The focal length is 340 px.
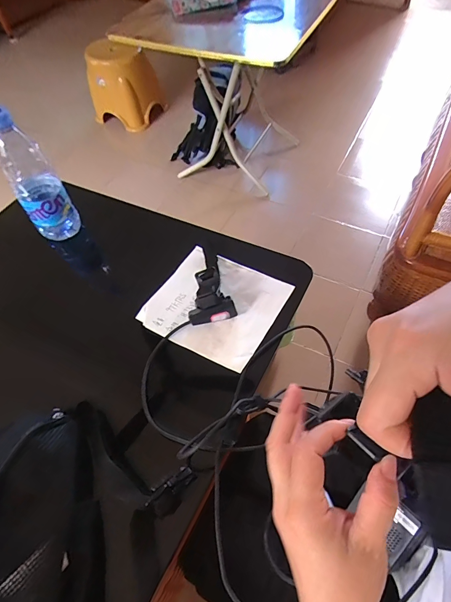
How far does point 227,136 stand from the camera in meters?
1.431

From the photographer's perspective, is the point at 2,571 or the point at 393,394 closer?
the point at 393,394

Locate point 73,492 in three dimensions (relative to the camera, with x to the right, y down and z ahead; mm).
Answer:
(-175, 229, 392)

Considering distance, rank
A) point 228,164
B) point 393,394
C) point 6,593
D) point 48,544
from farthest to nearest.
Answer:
point 228,164 > point 48,544 > point 6,593 > point 393,394

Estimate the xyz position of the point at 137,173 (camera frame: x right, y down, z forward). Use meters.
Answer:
(-0.428, -0.627, 1.947)

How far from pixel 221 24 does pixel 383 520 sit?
58.77 inches

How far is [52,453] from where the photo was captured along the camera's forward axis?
0.398m

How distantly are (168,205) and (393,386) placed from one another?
1.954 meters

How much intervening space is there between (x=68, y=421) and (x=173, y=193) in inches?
65.05

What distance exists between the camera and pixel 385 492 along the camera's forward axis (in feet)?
0.556

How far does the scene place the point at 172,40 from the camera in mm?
1355

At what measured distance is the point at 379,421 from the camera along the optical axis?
138 mm

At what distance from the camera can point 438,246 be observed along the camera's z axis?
29.71 inches

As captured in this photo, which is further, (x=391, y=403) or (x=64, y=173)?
(x=64, y=173)

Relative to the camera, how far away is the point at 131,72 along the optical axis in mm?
1702

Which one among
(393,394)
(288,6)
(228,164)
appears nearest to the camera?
(393,394)

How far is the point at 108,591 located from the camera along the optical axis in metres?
0.352

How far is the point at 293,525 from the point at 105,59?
6.257 feet

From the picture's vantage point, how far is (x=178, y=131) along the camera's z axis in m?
1.760

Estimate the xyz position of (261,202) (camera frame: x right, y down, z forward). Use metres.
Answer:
(0.181, -0.420, 1.598)

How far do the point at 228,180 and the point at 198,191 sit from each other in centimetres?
21.4

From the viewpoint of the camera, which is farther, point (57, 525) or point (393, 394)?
point (57, 525)

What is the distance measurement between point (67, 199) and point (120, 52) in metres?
1.335
